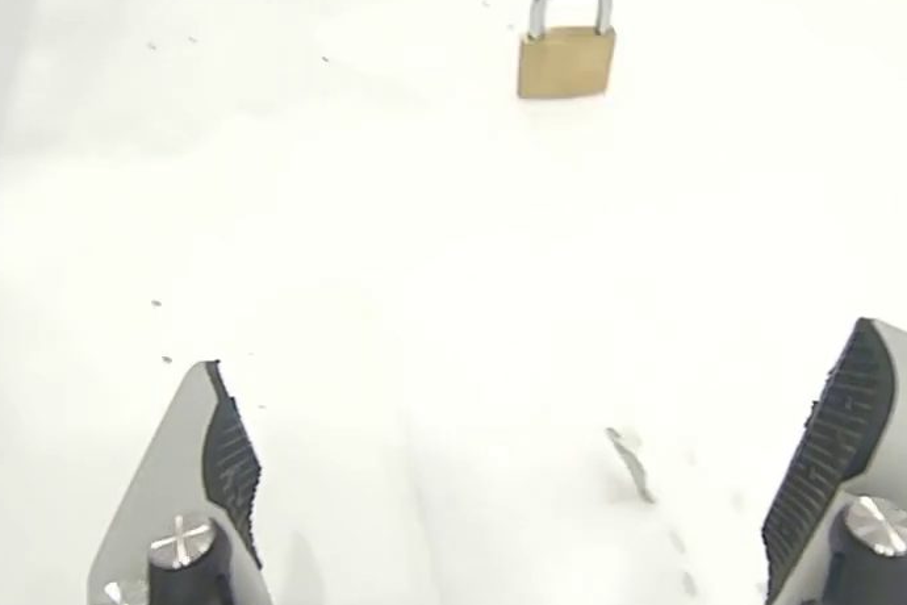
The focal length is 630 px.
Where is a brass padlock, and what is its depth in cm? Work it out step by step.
Position in the image: (560, 59)
Opposite edges: (529, 32), (614, 32)
Apparent span = 614 - 529 = 85 px
Physical span: about 3.9 cm
Depth = focal length * physical span / apparent span = 630 * 3.9 / 85 = 28.9 cm
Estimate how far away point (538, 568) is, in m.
0.20
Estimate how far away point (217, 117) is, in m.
0.31
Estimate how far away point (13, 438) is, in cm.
22.5
